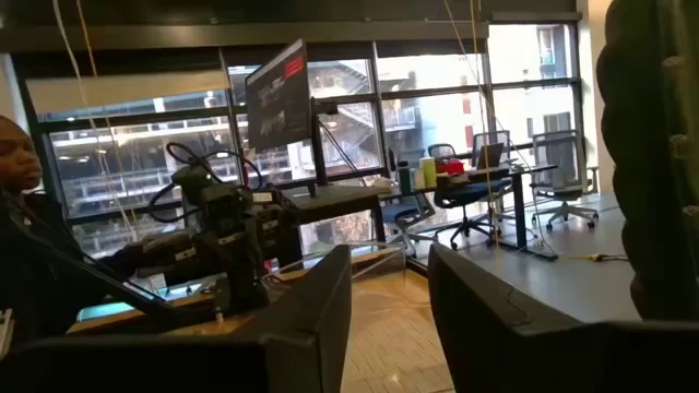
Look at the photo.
(1) How far is the spot at (428, 129) away from the spot at (517, 180)? I need it in m. Use a full sentence.
Solution: The direct distance between the spot at (428, 129) and the spot at (517, 180) works out to 1.07 m.
(2) how far between the spot at (517, 191) and the spot at (576, 252)
I need it in m. Use a full sentence.
Solution: As the crow flies, the spot at (517, 191) to the spot at (576, 252) is 0.71 m.
(3) distance from camera to the spot at (285, 57)? I need it in m. Use a full sentence.
Solution: The scene depth at the spot at (285, 57) is 1.18 m.
(4) For this photo, is the spot at (576, 252) or the spot at (428, 129) closer to the camera? Use a full sentence.
Solution: Looking at the spot at (576, 252) and the spot at (428, 129), the camera sits closer to the spot at (576, 252).
(5) Report the depth value at the spot at (240, 137). I need it in m. Use a full sentence.
Solution: The camera is separated from the spot at (240, 137) by 3.34 m.
(6) What is the Euclidean distance between the spot at (240, 137) and the spot at (285, 57)? I need it in m. Use a full sentence.
Solution: The distance from the spot at (240, 137) to the spot at (285, 57) is 2.33 m.
